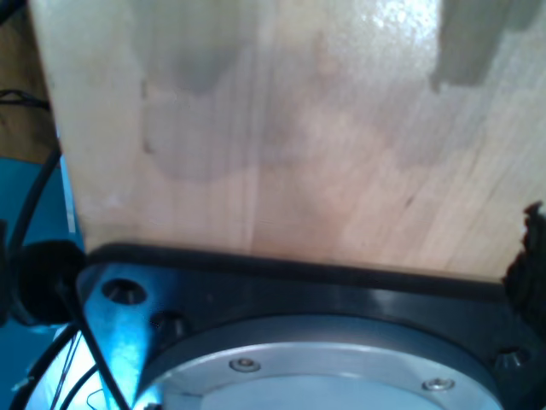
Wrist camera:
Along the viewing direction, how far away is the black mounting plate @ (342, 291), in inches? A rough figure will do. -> 5 inches.
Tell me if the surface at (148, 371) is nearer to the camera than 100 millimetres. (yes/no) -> No.
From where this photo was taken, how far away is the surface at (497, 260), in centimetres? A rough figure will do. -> 13 centimetres.
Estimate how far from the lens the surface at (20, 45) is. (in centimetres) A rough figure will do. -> 113 centimetres.
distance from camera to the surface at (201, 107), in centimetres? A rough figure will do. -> 11 centimetres.
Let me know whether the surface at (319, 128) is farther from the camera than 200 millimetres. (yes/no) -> No.
